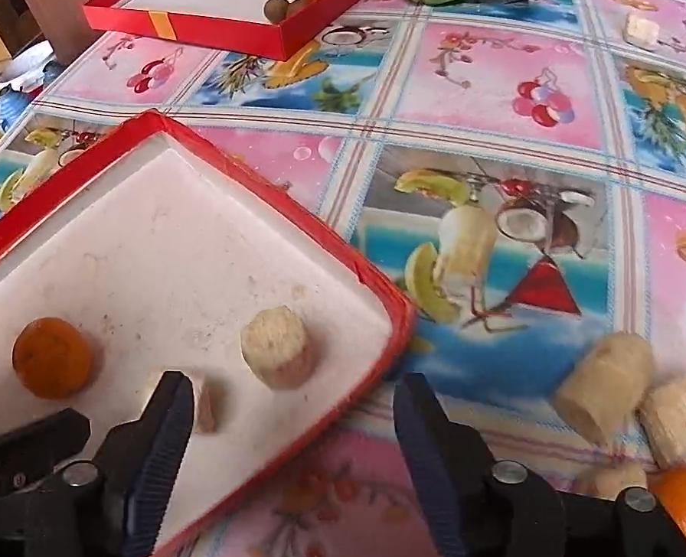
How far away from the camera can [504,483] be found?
78 mm

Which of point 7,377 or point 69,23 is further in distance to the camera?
point 69,23

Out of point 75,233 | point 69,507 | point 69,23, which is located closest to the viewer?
point 69,507

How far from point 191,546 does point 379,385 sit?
94mm

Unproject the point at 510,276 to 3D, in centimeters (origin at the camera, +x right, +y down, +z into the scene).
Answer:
(7.3, 0.0, 19.6)

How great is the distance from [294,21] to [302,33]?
16mm

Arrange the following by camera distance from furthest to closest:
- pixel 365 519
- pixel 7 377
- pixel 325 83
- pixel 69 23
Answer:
pixel 69 23 → pixel 325 83 → pixel 7 377 → pixel 365 519

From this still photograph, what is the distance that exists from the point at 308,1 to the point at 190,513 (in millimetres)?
342

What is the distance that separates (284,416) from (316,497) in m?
0.034

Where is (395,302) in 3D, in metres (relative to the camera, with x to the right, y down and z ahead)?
(0.019, 0.009, 0.166)

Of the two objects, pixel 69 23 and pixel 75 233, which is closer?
pixel 75 233

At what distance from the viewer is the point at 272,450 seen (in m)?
0.165

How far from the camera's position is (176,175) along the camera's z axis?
25.1 centimetres

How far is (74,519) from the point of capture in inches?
2.40

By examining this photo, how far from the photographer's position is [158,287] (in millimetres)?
209

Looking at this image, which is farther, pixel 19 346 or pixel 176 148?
pixel 176 148

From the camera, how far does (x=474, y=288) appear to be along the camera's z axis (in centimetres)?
19.6

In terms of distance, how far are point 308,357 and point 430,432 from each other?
0.076 metres

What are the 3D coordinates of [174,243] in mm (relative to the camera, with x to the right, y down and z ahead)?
(-84, -17, 224)

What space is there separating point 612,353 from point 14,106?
176.5 centimetres

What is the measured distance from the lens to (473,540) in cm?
7.0

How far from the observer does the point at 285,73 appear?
0.300 metres

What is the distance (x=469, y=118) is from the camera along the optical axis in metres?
0.251
